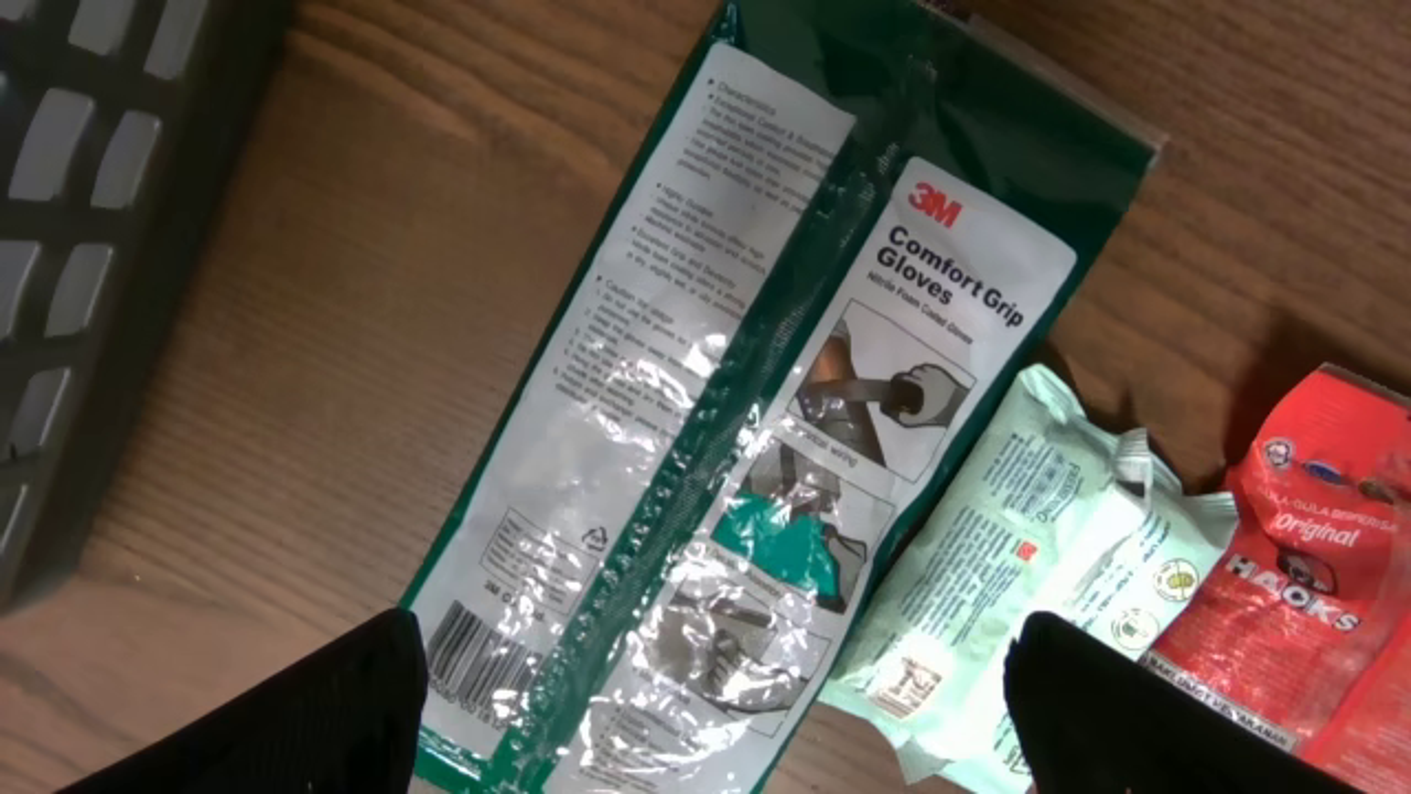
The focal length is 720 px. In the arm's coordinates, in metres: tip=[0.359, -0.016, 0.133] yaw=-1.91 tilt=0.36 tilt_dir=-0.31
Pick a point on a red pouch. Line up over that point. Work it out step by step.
Red pouch: at (1295, 614)
Going straight down, the gripper lands at: (712, 466)
Error right in the image ≈ 0.169 m
Error up in the image ≈ -0.038 m
Image right, in the arm's axes = (cos(yaw), sin(yaw)) = (cos(-1.91), sin(-1.91)) = (-0.333, -0.943)
Image up, in the arm's axes = (-sin(yaw), cos(yaw)) = (0.943, -0.333)
Move = error right · image right + error up · image up = 0.169 · (-0.333, -0.943) + (-0.038) · (0.943, -0.333) = (-0.092, -0.147) m
Target = tip + move = (0.359, -0.016) + (-0.092, -0.147) = (0.267, -0.163) m
Distance to move = √((-0.092)² + (-0.147)²) = 0.173 m
Lined up already (within 0.02 m)? 0.173 ≥ 0.02, so no
